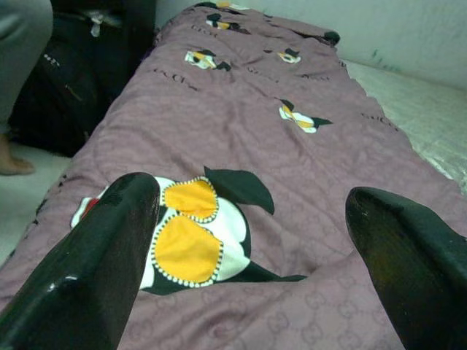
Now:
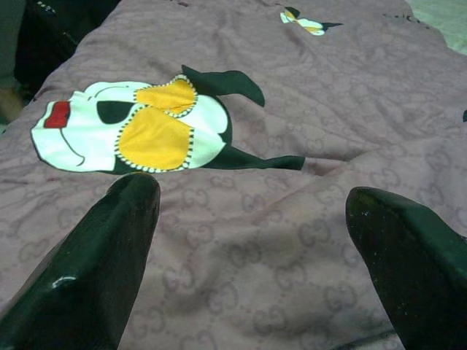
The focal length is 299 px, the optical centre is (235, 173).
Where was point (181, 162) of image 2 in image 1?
[210, 274]
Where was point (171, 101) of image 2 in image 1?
[196, 205]
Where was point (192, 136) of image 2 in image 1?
[221, 251]
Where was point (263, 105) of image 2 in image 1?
[273, 211]
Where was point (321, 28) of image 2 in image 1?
[313, 125]
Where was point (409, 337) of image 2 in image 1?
on the gripper
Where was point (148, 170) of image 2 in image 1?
[183, 283]
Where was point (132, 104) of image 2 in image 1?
[165, 209]
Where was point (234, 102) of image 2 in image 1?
[253, 213]
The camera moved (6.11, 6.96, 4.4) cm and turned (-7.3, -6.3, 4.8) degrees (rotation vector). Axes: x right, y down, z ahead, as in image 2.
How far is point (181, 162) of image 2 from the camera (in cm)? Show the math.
Match in image 1: (210, 274)
Lens distortion: small
With the camera's turn undone = (210, 274) rotated by (7.3, 6.3, -4.8) degrees = (250, 233)
Disparity in y = 233 - 162 = 71 px
Pixels from centre = 233 - 173 = 60 px
Depth = (focal length × move down - pixels from centre × move ahead) / disparity = (299 × 6.96 - 60 × 4.4) / 71 = (2081.04 - 264) / 71 = 1817.04 / 71 = 25.6 cm
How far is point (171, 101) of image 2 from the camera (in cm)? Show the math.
Match in image 1: (196, 205)
Lens distortion: small
With the camera's turn undone = (196, 205) rotated by (7.3, 6.3, -4.8) degrees = (230, 168)
Disparity in y = 168 - 101 = 67 px
Pixels from centre = 168 - 173 = -5 px
Depth = (focal length × move down - pixels from centre × move ahead) / disparity = (299 × 6.96 - (-5) × 4.4) / 67 = (2081.04 - (-22)) / 67 = 2103.04 / 67 = 31.4 cm
